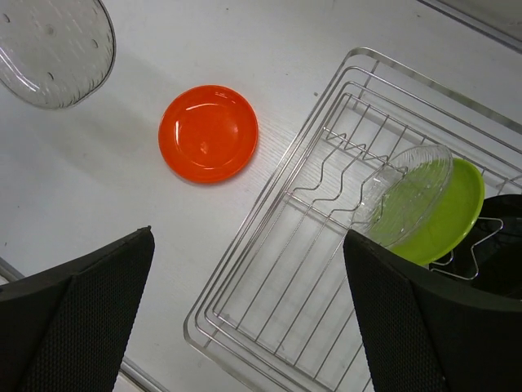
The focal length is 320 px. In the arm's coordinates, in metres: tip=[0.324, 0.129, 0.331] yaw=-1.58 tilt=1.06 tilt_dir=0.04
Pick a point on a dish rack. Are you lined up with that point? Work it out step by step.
Dish rack: at (272, 314)
Spot straight below the gripper: (273, 249)
Error right in the image ≈ 0.000 m
Error up in the image ≈ -0.091 m
Image right, in the arm's axes = (cos(yaw), sin(yaw)) = (cos(-1.58), sin(-1.58)) = (-0.009, -1.000)
Image up, in the arm's axes = (-sin(yaw), cos(yaw)) = (1.000, -0.009)
Move = error right * image right + error up * image up = 0.000 * (-0.009, -1.000) + (-0.091) * (1.000, -0.009) = (-0.091, 0.001) m
Target = tip + move = (0.324, 0.129) + (-0.091, 0.001) = (0.233, 0.130) m
Distance to move = sqrt((-0.091)^2 + 0.001^2) = 0.091 m
Lined up (within 0.02 m)? 0.091 >= 0.02, so no
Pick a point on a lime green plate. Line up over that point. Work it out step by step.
Lime green plate: at (452, 220)
Spot straight below the gripper: (273, 249)
Error right in the image ≈ 0.191 m
Error up in the image ≈ 0.029 m
Image right, in the arm's axes = (cos(yaw), sin(yaw)) = (cos(-1.58), sin(-1.58)) = (-0.009, -1.000)
Image up, in the arm's axes = (-sin(yaw), cos(yaw)) = (1.000, -0.009)
Move = error right * image right + error up * image up = 0.191 * (-0.009, -1.000) + 0.029 * (1.000, -0.009) = (0.027, -0.191) m
Target = tip + move = (0.324, 0.129) + (0.027, -0.191) = (0.351, -0.062) m
Distance to move = sqrt(0.027^2 + (-0.191)^2) = 0.193 m
Already lined up (within 0.02 m)? 0.193 >= 0.02, so no
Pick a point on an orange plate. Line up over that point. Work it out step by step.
Orange plate: at (207, 136)
Spot straight below the gripper: (273, 249)
Error right in the image ≈ -0.101 m
Error up in the image ≈ 0.168 m
Image right, in the arm's axes = (cos(yaw), sin(yaw)) = (cos(-1.58), sin(-1.58)) = (-0.009, -1.000)
Image up, in the arm's axes = (-sin(yaw), cos(yaw)) = (1.000, -0.009)
Move = error right * image right + error up * image up = -0.101 * (-0.009, -1.000) + 0.168 * (1.000, -0.009) = (0.169, 0.099) m
Target = tip + move = (0.324, 0.129) + (0.169, 0.099) = (0.493, 0.228) m
Distance to move = sqrt(0.169^2 + 0.099^2) = 0.196 m
Already lined up (within 0.02 m)? 0.196 >= 0.02, so no
